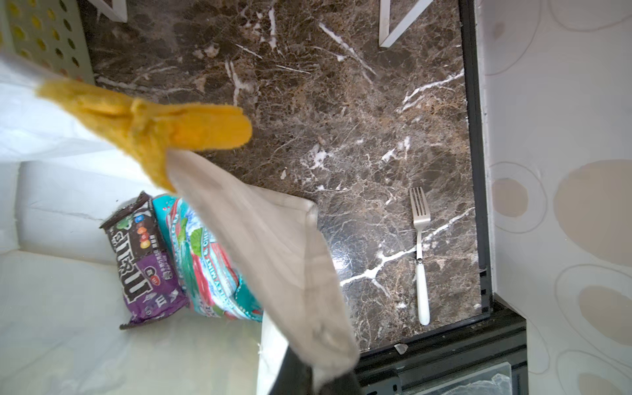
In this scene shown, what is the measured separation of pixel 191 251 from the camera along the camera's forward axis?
186 mm

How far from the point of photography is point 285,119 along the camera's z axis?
26.2cm

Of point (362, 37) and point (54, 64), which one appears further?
point (362, 37)

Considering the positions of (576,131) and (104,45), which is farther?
(576,131)

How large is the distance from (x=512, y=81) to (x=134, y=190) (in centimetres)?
49.8

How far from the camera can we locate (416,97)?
28.1 centimetres

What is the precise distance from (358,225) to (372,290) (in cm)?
8.9

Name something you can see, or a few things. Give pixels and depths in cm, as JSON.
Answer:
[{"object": "teal packet", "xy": [205, 260], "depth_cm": 17.7}]

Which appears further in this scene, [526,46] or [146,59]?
[526,46]

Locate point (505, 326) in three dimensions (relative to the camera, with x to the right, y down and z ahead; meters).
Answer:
(0.301, 0.194, 0.349)

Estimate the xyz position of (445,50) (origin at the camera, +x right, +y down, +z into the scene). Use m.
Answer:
(0.164, -0.172, 0.279)

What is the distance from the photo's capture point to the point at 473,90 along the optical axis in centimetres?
29.1

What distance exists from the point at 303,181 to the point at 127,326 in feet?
0.721

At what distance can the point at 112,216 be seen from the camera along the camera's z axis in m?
0.243

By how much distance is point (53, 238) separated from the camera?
237 mm

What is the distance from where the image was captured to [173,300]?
0.217m

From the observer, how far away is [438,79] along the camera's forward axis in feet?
0.927

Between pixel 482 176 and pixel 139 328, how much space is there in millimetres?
461
